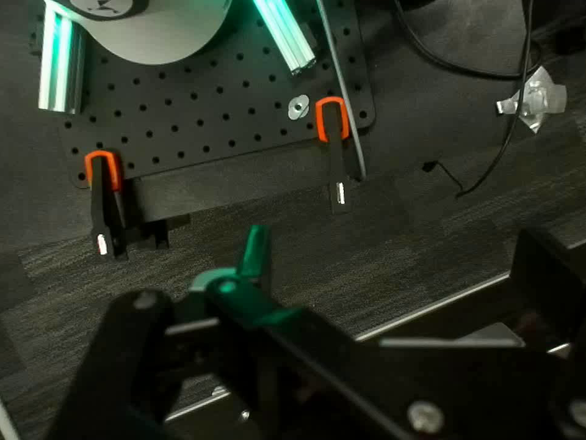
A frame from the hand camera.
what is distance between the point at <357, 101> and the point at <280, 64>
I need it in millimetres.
Roughly 80 millimetres.

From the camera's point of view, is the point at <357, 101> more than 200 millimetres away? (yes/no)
yes

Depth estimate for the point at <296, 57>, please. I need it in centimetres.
About 39.9 centimetres from the camera.

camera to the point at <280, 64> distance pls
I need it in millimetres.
It's 421 millimetres away.

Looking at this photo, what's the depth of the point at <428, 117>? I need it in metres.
About 0.420 metres.

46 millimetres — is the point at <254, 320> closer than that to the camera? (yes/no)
no

